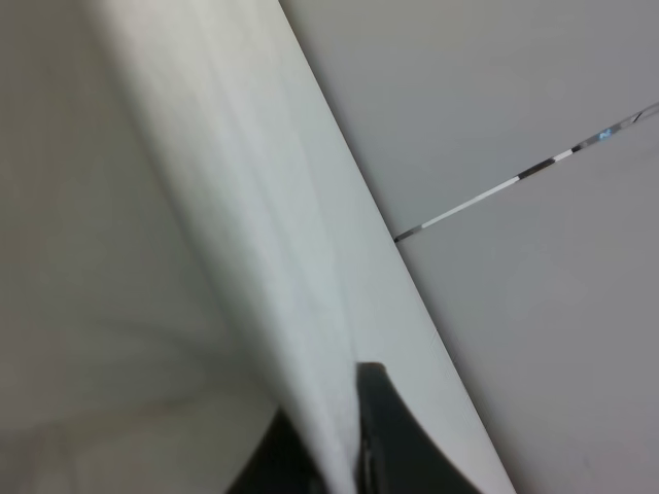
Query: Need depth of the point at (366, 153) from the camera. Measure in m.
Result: 0.752 m
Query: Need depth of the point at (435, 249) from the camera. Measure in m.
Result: 0.732 m
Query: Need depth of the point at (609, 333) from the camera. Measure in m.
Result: 0.630 m
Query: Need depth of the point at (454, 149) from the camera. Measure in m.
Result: 0.698 m
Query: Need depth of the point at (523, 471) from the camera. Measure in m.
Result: 0.760 m
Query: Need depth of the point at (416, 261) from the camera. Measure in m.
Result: 0.754 m
